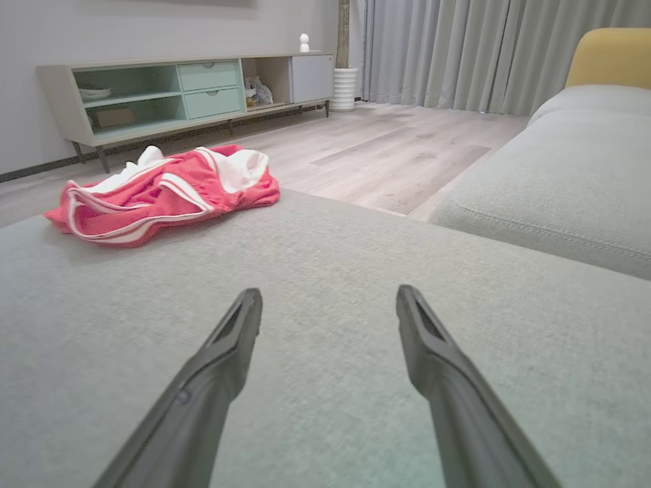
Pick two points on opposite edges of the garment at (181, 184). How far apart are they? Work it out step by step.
Real span ≈ 26.3 cm
Edges: (53, 224), (266, 158)
Span in the image = √((266 − 53)² + (224 − 158)²) = 223 px
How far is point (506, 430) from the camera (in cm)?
6.4
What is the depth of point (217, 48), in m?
2.30
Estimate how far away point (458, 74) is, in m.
3.10
